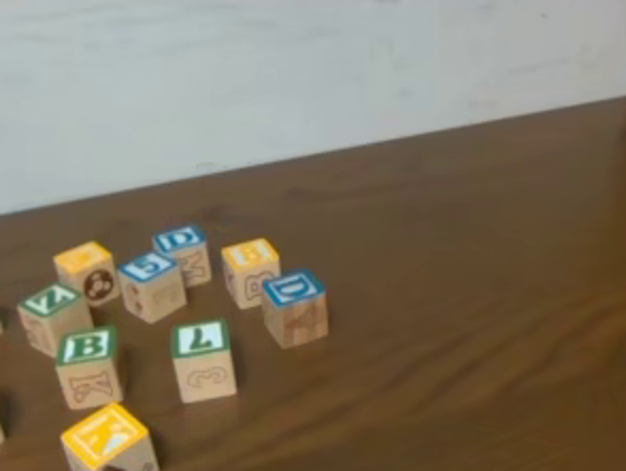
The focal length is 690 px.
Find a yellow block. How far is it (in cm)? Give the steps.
Location: (111, 429)
Endpoints: (75, 453), (131, 418)
Size in pixels = √((131 - 75)² + (453 - 418)²) = 66 px
True size ≈ 2.8 cm
Distance from the camera = focal length × true size / size in pixels = 690 × 2.8 / 66 = 29.3 cm
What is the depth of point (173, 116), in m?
0.599
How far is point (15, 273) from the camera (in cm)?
50.2
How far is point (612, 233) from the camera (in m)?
0.485
